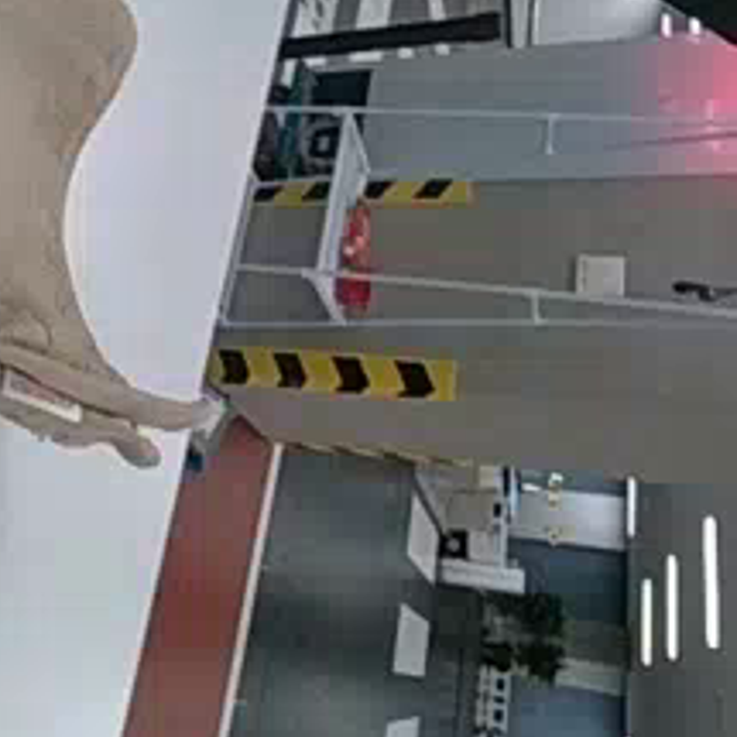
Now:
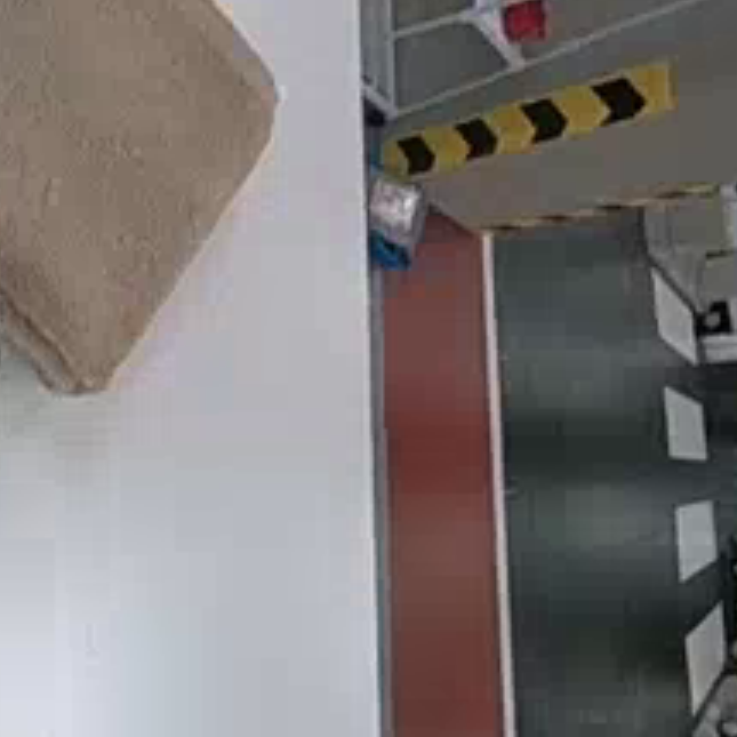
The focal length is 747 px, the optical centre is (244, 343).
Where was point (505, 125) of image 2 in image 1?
[316, 368]
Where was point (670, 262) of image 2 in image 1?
[429, 488]
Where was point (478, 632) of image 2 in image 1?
out of view
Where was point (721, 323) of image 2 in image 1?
[460, 549]
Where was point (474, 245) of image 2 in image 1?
[266, 450]
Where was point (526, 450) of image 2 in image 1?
[265, 658]
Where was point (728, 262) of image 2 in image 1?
[475, 499]
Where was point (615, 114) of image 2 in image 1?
[408, 391]
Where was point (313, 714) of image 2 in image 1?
out of view
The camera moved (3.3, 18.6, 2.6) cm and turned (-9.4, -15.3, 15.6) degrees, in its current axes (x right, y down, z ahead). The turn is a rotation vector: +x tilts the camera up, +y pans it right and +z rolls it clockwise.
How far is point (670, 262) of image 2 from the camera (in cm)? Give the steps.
Match in image 1: (429, 488)
Lens distortion: small
Corrected for the turn = (429, 488) rotated by (9.4, 15.3, -15.6) degrees = (675, 284)
Disparity in y = 284 - 262 = 22 px
Pixels from centre = 284 - 343 = -59 px
Depth = (focal length * move down - pixels from centre * move ahead) / disparity = (747 * 18.6 - (-59) * 2.6) / 22 = (13894.2 - (-153.4)) / 22 = 14047.6 / 22 = 638.5 cm
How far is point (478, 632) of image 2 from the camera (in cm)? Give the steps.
Match in image 1: out of view, so can't triangulate
Estimated depth ~ 272.4 cm
